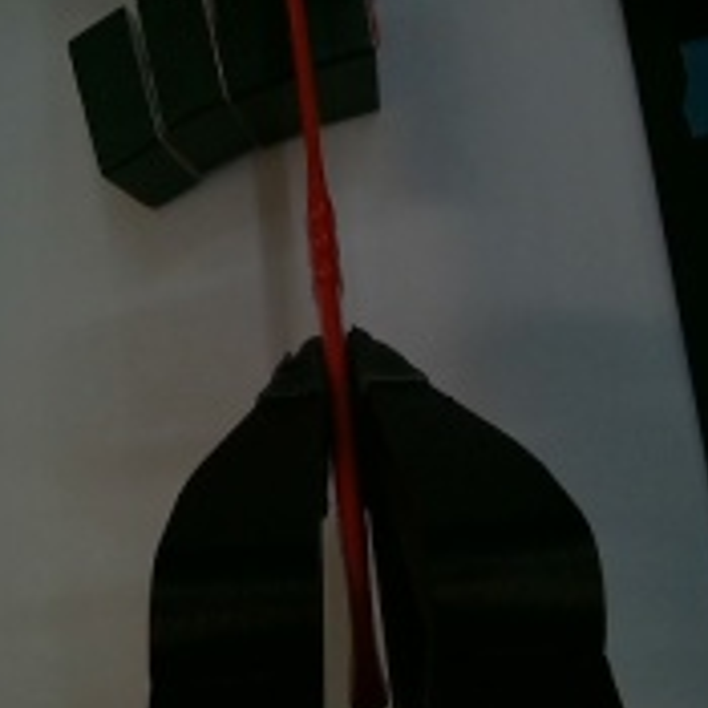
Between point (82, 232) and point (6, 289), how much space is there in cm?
3.4

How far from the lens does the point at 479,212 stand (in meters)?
0.205

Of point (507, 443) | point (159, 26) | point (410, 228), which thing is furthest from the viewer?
point (410, 228)

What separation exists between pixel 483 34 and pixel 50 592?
8.04 inches

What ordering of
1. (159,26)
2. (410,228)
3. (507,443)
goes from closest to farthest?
1. (507,443)
2. (159,26)
3. (410,228)

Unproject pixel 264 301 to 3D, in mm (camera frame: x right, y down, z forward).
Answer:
(-30, -13, 211)

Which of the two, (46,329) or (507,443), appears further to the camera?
(46,329)

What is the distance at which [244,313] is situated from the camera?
8.34 inches

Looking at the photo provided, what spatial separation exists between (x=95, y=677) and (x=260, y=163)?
0.141m

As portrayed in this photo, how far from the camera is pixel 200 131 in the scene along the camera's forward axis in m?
0.184

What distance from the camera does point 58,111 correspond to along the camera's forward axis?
22.4 centimetres

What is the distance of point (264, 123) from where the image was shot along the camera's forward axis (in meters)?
0.194

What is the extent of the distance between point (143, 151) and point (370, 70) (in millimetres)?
69

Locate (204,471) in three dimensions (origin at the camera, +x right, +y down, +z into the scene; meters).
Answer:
(-0.021, 0.012, 0.087)

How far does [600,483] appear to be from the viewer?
19.6 centimetres

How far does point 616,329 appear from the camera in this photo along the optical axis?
0.649 feet

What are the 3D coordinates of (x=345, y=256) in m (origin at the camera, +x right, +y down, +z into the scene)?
(-0.003, -0.024, 0.209)

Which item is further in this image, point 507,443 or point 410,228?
point 410,228

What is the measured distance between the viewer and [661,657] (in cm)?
19.2

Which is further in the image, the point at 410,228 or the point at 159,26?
the point at 410,228

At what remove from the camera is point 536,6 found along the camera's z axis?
206mm

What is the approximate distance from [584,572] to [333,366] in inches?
2.20

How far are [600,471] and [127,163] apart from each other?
0.516 ft
